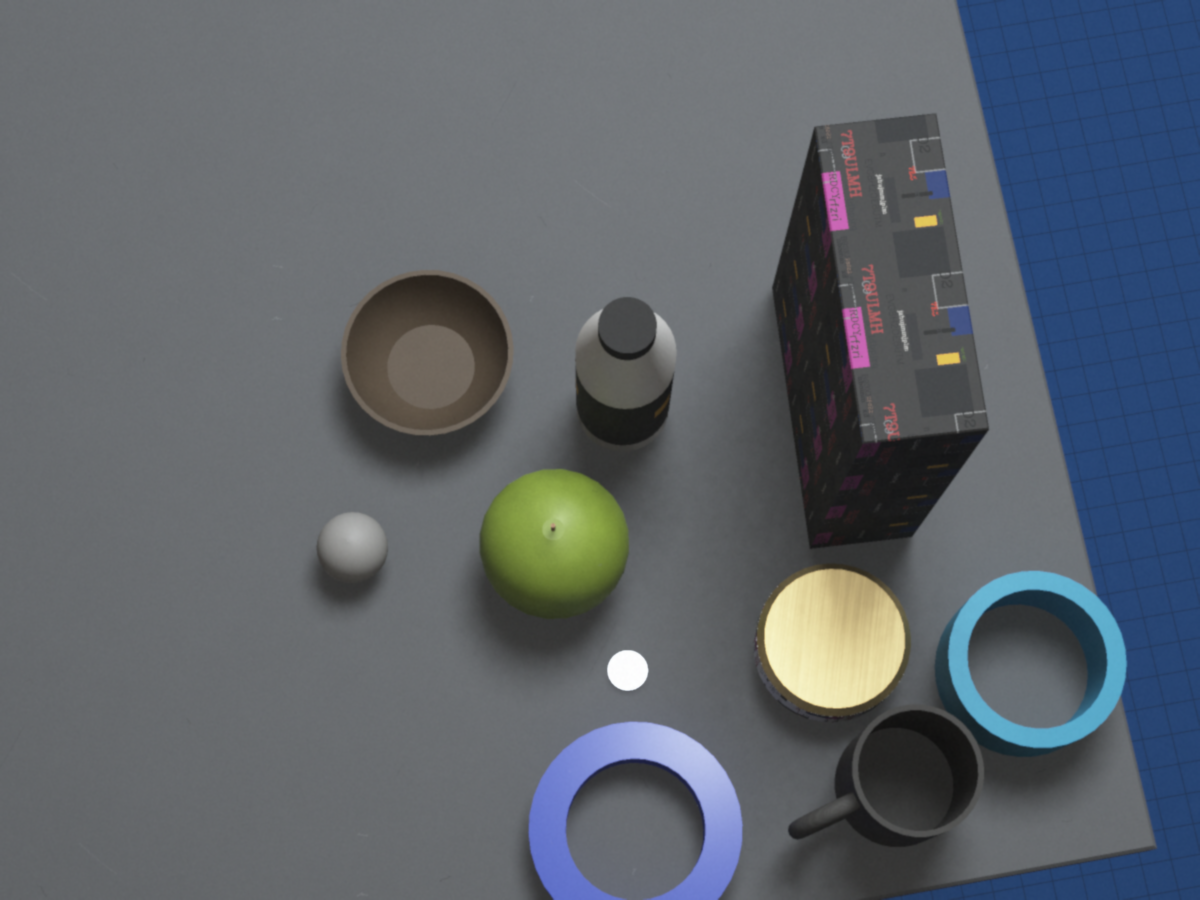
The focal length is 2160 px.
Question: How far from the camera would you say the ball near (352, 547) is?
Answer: The image puts the ball near (352, 547) at a depth of 3.9ft.

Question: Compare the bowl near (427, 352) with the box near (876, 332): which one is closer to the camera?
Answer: Of the bowl near (427, 352) and the box near (876, 332), the one in front from the camera's view is the box.

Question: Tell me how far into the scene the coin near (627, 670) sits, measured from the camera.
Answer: Judging by eye, the coin near (627, 670) is 4.0ft from the camera.

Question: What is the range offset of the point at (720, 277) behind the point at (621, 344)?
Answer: In this image, the point at (720, 277) is behind the point at (621, 344) by roughly 0.6ft.

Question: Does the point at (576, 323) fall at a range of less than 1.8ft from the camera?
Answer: No

